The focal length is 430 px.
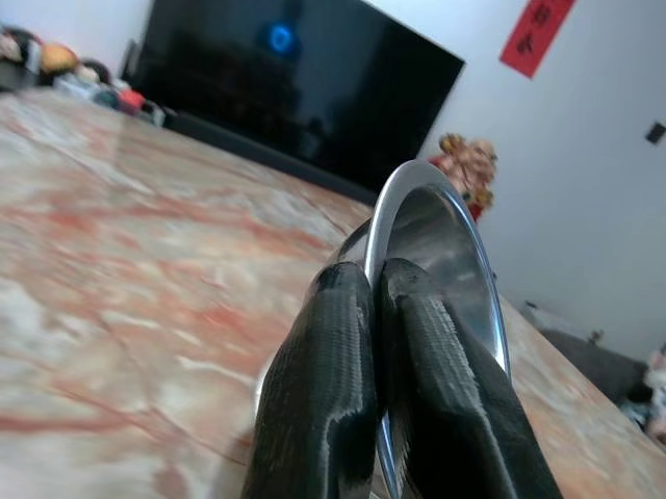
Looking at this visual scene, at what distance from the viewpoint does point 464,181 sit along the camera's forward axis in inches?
63.82

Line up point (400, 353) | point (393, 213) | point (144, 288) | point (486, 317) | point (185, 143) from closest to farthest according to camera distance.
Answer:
1. point (400, 353)
2. point (393, 213)
3. point (486, 317)
4. point (144, 288)
5. point (185, 143)

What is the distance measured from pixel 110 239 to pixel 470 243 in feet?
1.094

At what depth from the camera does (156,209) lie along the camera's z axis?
1.590 feet

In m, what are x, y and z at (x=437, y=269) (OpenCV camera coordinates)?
(0.043, 0.008, 0.184)

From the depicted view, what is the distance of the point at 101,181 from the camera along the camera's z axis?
19.20 inches

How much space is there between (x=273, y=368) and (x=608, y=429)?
0.583m

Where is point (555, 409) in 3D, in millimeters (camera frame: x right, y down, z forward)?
(252, 182, 489)

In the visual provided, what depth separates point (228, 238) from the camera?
49.6 centimetres

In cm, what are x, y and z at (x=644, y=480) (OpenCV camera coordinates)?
(31.4, 23.3, 43.5)

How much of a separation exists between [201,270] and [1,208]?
17.1 cm

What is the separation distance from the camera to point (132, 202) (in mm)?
475

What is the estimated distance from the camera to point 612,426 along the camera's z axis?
51.8cm

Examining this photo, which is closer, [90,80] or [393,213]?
[393,213]

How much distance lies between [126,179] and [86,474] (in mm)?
407

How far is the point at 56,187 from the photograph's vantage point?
430mm

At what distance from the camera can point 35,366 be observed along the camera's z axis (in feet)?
0.776

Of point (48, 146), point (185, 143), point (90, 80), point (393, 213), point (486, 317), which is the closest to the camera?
point (393, 213)

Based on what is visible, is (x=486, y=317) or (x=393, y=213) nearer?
(x=393, y=213)

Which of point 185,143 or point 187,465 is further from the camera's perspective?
point 185,143

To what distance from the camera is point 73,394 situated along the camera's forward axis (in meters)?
0.231

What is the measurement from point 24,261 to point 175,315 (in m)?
0.114

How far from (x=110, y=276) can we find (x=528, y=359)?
0.531 metres
